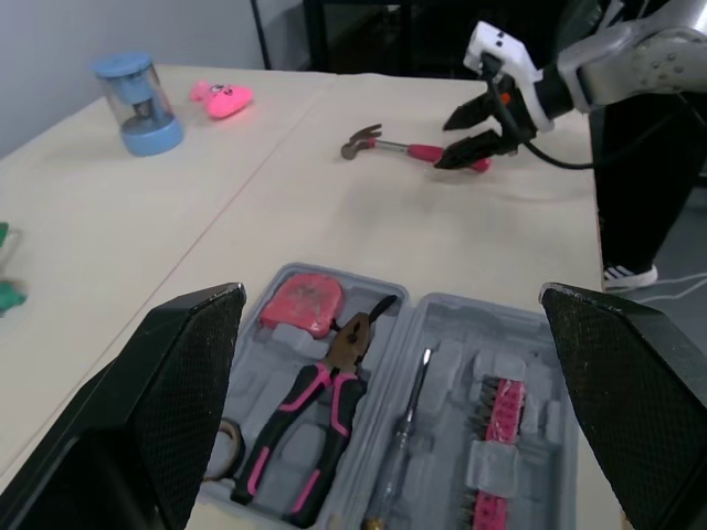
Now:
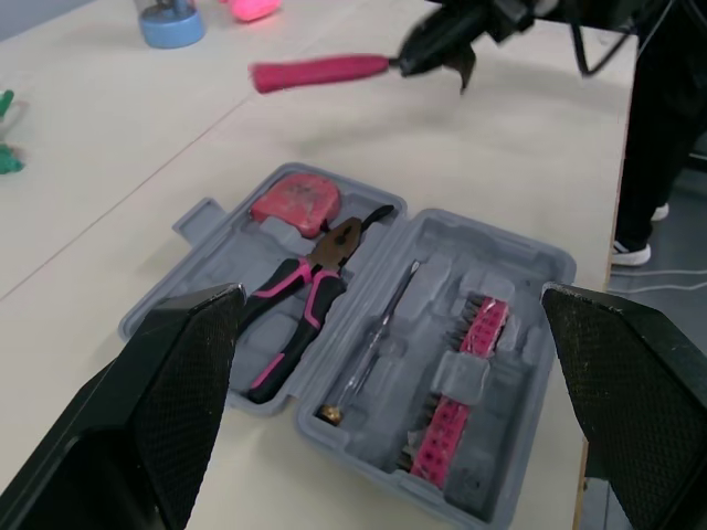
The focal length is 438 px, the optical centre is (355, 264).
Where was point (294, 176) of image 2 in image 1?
[296, 277]
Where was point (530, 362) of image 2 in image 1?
[555, 441]
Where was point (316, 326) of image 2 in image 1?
[345, 434]
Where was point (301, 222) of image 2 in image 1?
[311, 325]
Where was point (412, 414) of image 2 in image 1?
[453, 514]
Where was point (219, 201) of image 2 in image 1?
hidden
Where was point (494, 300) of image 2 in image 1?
[509, 381]
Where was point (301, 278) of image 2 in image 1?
[321, 385]
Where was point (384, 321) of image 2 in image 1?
[409, 418]
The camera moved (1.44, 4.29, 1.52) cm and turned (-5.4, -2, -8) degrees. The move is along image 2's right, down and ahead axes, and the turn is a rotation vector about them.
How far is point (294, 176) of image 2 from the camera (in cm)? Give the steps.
Match in image 1: (296, 277)
Lens distortion: small
Corrected for the turn = (296, 277) rotated by (5.4, 2, 8) degrees = (313, 229)
Shift in y = 229 - 176 = 53 px
Pixels from centre = 229 - 264 = -35 px
Depth = (focal length × move down - pixels from centre × move ahead) / shift = (438 × 4.29 - (-35) × 1.52) / 53 = (1879.02 - (-53.2)) / 53 = 1932.22 / 53 = 36.5 cm
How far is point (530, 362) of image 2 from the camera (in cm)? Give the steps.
Match in image 1: (555, 441)
Lens distortion: small
Corrected for the turn = (555, 441) rotated by (5.4, 2, 8) degrees = (543, 423)
Shift in y = 423 - 362 = 61 px
Pixels from centre = 423 - 264 = 159 px
Depth = (focal length × move down - pixels from centre × move ahead) / shift = (438 × 4.29 - 159 × 1.52) / 61 = (1879.02 - 241.68) / 61 = 1637.34 / 61 = 26.8 cm
